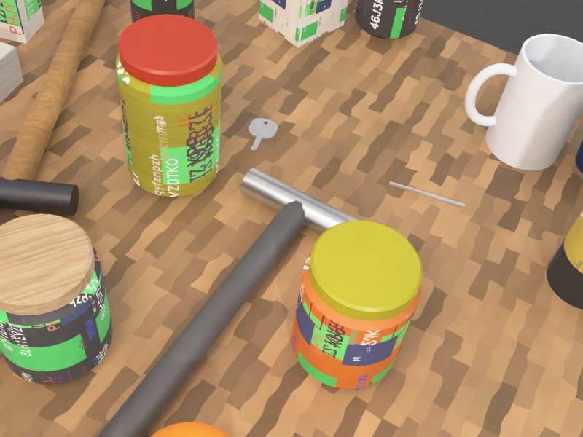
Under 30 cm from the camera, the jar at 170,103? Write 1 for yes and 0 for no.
0

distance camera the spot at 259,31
81.2 cm

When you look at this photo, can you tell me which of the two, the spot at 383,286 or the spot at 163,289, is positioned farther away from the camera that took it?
the spot at 163,289

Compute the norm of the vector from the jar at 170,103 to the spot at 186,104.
1.3 cm

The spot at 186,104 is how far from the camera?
55.5 cm

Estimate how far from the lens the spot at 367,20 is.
81.2 cm

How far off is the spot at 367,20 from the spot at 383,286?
44.2 cm

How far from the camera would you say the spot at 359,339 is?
47.3 cm

